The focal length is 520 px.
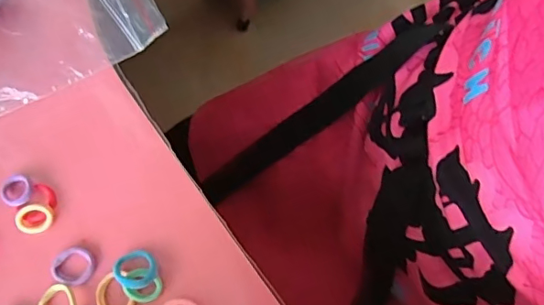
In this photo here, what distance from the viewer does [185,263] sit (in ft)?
0.975

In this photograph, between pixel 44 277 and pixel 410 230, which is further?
pixel 410 230

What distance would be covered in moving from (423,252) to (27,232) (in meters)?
0.290

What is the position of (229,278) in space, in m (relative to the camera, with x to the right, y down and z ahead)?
(-0.024, 0.072, 0.294)

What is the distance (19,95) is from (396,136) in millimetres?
285

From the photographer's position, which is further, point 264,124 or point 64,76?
point 264,124

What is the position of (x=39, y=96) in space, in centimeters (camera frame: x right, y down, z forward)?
(-14.5, -3.5, 32.3)

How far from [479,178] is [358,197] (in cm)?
15.4

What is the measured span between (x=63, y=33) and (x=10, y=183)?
96mm

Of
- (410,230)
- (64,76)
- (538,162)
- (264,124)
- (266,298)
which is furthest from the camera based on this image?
(264,124)

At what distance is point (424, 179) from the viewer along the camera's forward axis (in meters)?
0.394

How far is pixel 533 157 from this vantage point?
0.845 ft

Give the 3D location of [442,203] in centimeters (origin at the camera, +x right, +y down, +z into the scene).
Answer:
(12.0, 3.6, 36.5)

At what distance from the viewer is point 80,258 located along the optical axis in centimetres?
29.4

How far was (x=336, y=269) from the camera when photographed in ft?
1.779

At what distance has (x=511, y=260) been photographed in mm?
329

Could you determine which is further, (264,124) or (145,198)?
(264,124)

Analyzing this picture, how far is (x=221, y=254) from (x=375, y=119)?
226 mm

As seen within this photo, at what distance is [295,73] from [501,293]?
31.6cm

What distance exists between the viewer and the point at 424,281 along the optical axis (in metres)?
0.421

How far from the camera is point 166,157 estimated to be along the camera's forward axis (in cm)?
31.8

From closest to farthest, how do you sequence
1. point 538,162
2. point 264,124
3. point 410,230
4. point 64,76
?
point 538,162 < point 64,76 < point 410,230 < point 264,124

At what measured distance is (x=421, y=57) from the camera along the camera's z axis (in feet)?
1.507
